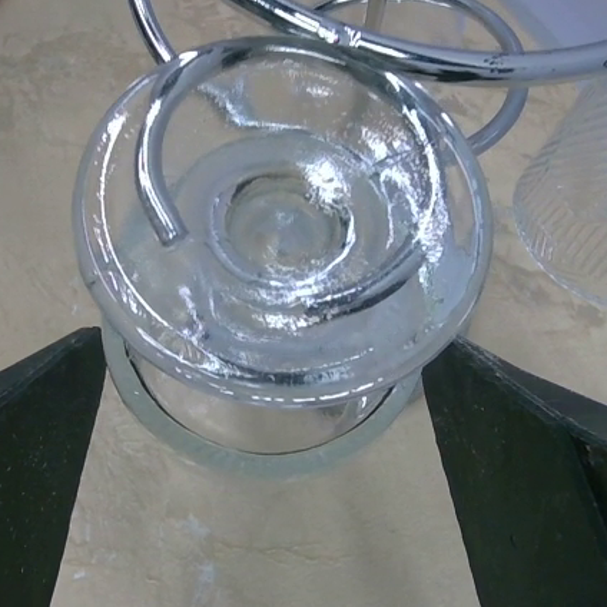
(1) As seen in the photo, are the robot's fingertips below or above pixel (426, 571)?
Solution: above
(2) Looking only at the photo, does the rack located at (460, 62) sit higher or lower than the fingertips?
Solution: higher
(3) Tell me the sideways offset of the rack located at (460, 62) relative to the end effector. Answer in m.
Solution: 0.036 m right
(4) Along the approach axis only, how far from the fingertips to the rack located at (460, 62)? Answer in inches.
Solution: 0.5 in
